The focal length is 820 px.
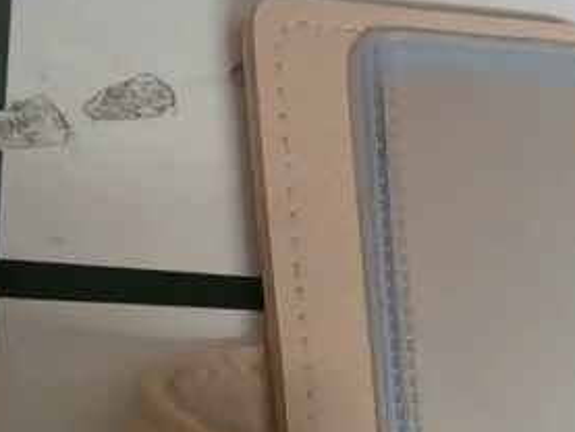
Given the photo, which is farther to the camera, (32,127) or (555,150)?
(555,150)

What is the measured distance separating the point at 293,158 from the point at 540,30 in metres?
0.050

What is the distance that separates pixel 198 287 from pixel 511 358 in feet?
0.138

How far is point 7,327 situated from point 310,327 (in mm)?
33

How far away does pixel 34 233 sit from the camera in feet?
0.286

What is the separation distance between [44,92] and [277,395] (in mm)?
42

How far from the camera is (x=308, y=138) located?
10.0 centimetres

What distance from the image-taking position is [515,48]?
4.58 inches

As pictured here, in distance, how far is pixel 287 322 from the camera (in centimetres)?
9.4

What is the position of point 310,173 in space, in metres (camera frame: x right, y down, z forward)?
(0.003, -0.005, 0.099)

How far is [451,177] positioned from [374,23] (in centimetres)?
2.3

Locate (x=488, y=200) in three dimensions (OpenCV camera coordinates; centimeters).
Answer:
(2.7, -0.2, 10.7)

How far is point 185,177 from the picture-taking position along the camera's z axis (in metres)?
0.096

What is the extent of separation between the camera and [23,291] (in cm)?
8.6

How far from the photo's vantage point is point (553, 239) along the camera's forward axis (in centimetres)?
11.1

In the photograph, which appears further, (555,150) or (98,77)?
(555,150)

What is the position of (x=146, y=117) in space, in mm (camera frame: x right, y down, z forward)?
(-16, -11, 95)

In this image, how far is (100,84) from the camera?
9.3 cm

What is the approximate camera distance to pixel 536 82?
0.380 ft
